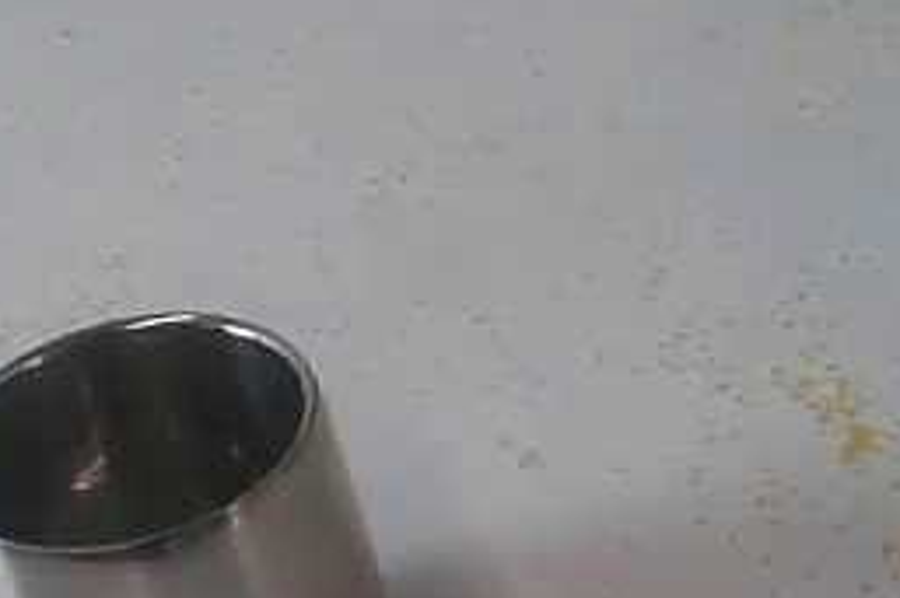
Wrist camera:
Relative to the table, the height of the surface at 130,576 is 7.0 cm.
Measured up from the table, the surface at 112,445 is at 5.7 cm.
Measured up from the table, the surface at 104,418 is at 6.2 cm.
